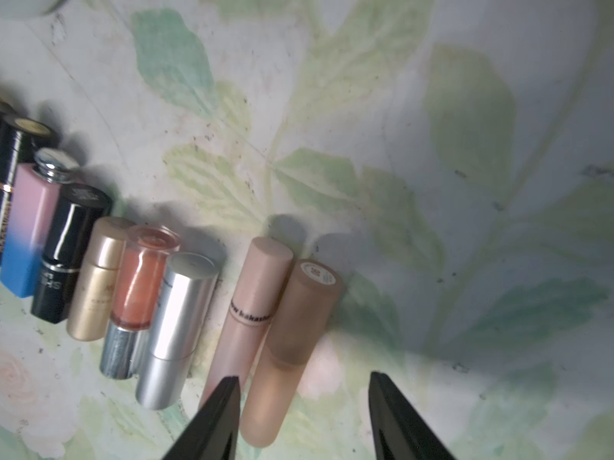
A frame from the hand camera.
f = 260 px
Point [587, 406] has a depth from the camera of 3.8in.
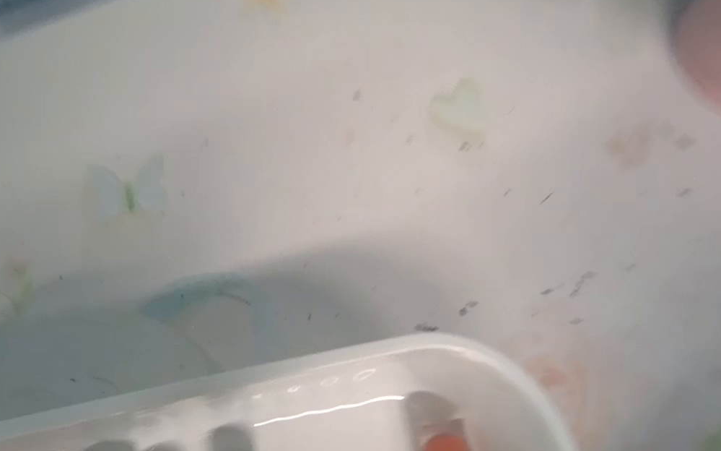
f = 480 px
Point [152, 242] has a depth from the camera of 9.1in.
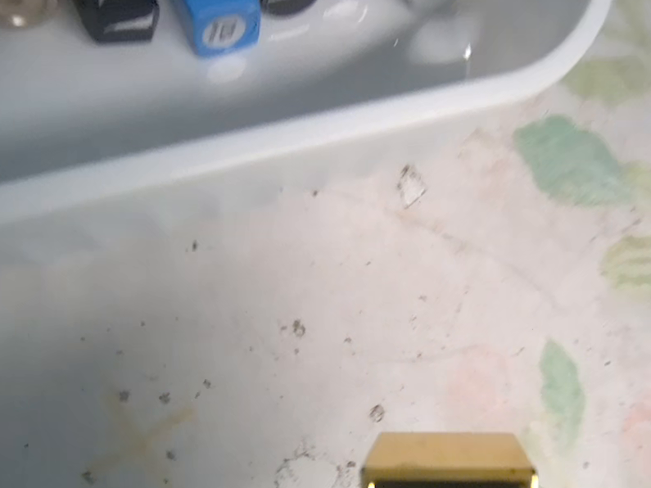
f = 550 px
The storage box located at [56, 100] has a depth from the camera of 7.0in.
